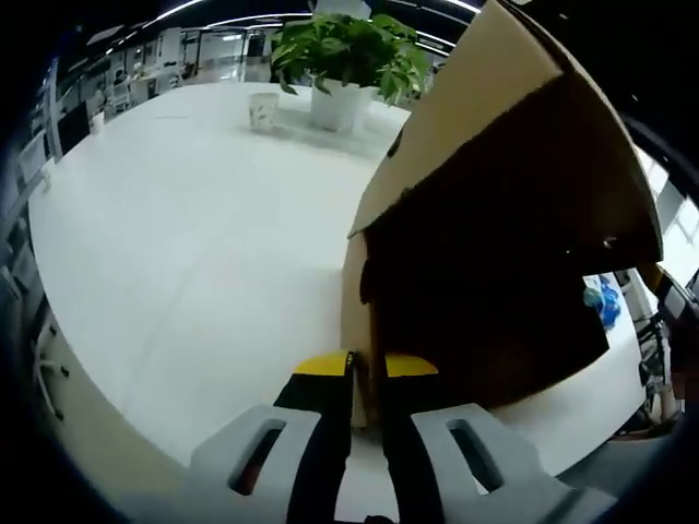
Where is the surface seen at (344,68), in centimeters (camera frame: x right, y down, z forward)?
(-2.9, -35.9, 34.4)

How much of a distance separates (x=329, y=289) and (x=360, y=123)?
18.16 inches

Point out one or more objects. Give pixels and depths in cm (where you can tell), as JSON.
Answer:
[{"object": "plant", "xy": [342, 64], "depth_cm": 33.8}, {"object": "white table", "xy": [196, 250], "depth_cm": 20.0}, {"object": "brown cardboard shoe box", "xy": [492, 218]}]

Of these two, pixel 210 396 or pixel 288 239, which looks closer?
pixel 210 396

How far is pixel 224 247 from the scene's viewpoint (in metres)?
0.21

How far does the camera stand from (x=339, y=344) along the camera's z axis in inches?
7.00

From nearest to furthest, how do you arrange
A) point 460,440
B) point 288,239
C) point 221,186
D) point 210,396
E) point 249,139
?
point 460,440, point 210,396, point 288,239, point 221,186, point 249,139

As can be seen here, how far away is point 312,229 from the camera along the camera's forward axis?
0.26m

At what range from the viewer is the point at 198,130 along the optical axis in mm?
390

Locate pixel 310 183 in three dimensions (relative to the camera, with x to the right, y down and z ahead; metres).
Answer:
(-0.070, -0.099, 0.318)

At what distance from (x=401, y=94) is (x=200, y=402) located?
572mm

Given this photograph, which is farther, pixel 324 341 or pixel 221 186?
pixel 221 186

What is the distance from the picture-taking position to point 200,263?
7.57 inches

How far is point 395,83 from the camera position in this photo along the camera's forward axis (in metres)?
0.34

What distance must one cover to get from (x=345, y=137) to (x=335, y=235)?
32.0 cm

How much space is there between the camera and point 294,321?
0.18m

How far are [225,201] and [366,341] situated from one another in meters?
0.26

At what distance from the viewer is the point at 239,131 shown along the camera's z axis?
406 mm
